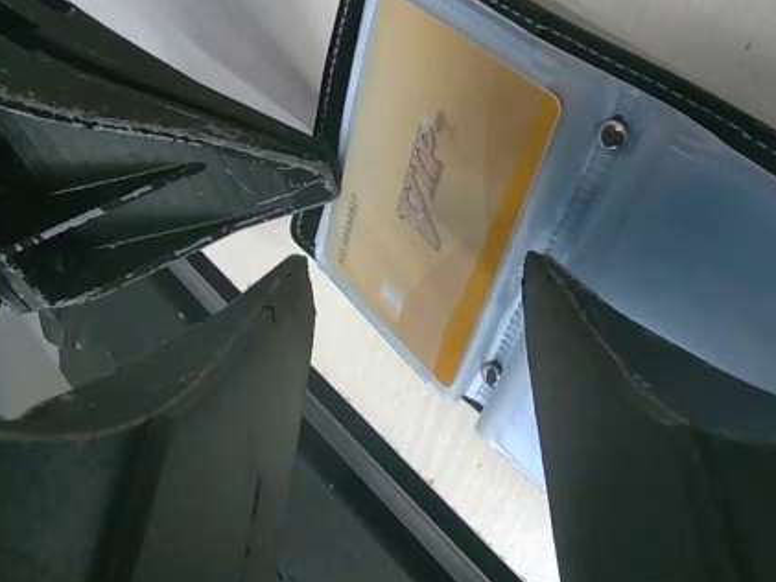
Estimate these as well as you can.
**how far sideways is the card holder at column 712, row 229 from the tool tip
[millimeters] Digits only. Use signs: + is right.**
+52

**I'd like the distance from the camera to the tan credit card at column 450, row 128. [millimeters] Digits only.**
159

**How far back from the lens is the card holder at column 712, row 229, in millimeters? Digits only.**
127

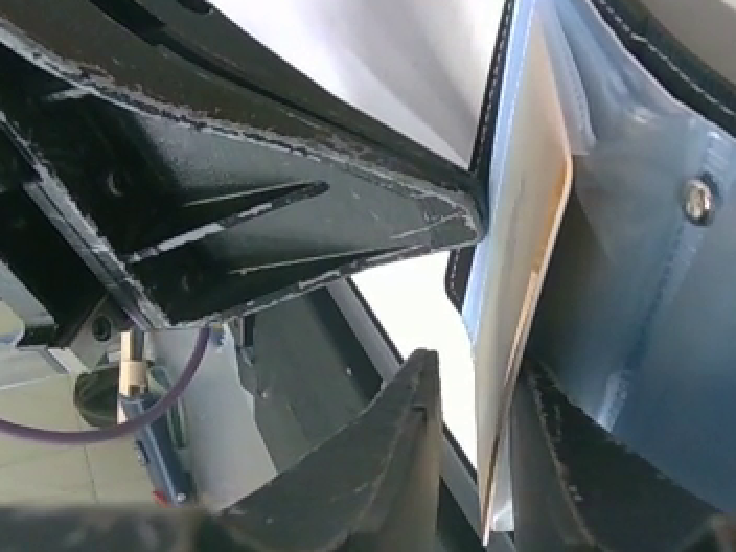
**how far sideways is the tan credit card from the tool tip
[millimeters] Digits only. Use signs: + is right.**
+9

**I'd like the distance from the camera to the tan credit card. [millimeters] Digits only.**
142

